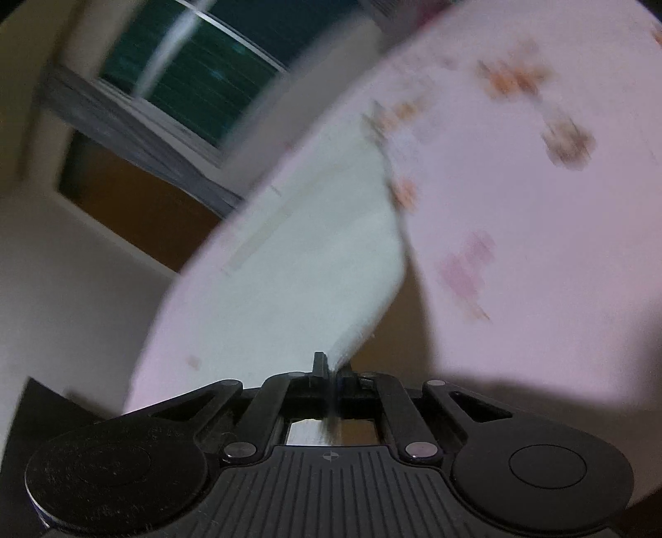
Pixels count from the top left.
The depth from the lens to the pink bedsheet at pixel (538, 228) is 0.14 m.
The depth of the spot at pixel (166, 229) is 2.43 m.
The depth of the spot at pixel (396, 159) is 0.31 m.
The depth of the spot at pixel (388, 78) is 0.52 m.
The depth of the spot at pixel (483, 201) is 0.19 m.
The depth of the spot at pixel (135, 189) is 2.14 m.
